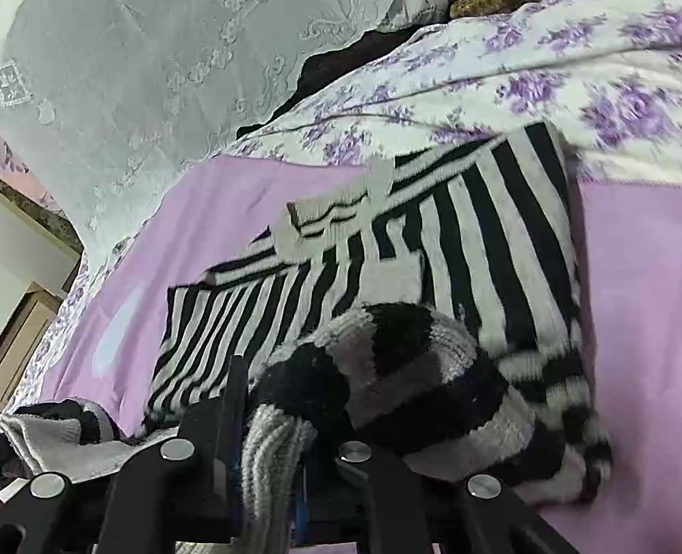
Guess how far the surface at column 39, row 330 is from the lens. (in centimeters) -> It's roughly 146.5 cm from the lens.
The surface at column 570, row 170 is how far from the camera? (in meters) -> It's roughly 0.247 m from the lens.
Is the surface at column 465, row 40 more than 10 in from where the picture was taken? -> Yes.
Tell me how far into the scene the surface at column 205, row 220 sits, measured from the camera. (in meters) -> Maybe 0.589 m.
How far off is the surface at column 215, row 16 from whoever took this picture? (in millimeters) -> 582 mm or so.
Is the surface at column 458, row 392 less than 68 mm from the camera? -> No.
